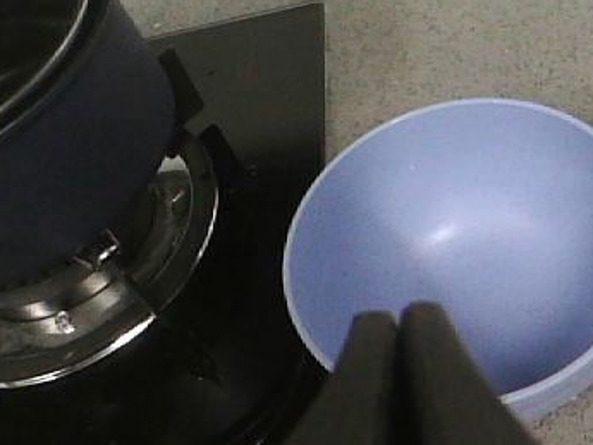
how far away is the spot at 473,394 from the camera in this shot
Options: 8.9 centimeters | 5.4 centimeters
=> 8.9 centimeters
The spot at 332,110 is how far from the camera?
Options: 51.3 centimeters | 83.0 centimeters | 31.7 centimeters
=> 51.3 centimeters
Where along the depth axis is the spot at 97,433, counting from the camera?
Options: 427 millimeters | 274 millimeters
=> 427 millimeters
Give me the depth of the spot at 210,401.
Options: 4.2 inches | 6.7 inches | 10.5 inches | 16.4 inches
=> 16.4 inches
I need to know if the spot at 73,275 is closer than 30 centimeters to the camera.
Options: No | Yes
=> No
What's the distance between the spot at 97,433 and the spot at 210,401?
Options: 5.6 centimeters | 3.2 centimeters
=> 5.6 centimeters
